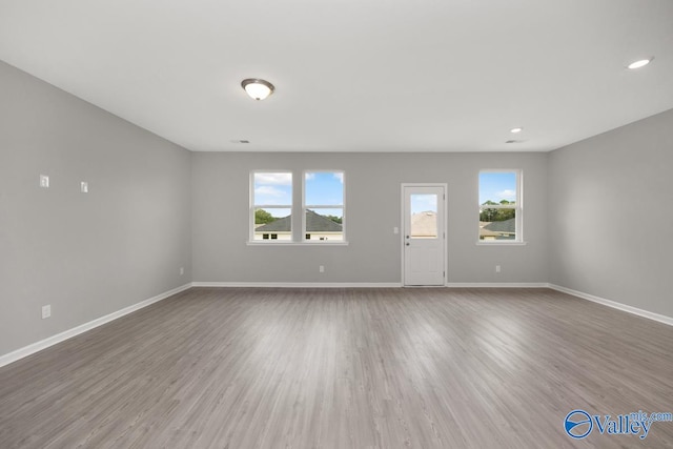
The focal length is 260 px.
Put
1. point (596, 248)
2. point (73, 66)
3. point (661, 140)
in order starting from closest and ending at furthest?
point (73, 66) → point (661, 140) → point (596, 248)

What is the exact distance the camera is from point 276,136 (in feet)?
14.8

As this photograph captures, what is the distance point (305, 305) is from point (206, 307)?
1.55 meters

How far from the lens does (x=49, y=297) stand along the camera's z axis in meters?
2.84

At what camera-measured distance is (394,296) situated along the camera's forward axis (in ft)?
16.1

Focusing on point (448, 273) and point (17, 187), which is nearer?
point (17, 187)

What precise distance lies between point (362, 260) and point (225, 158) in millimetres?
3566

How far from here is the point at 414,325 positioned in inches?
137

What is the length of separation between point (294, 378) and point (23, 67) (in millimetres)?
3877

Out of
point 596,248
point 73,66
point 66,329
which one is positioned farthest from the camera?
point 596,248

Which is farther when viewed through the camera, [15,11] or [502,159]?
[502,159]

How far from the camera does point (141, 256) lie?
420 cm

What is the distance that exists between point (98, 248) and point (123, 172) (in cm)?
114

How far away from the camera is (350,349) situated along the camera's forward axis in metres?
2.80

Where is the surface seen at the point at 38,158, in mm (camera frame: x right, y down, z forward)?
(-3084, -685, 2738)

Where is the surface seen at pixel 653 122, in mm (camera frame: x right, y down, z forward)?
(4384, -1410, 3660)

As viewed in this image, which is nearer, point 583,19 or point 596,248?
point 583,19

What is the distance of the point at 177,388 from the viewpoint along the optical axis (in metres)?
2.12

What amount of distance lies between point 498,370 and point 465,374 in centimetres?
34

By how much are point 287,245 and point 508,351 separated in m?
4.06

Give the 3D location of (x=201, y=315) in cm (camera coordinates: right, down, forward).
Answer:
(-194, 132, 381)

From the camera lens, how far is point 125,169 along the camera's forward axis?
388 centimetres

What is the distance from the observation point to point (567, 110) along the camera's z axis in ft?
11.4
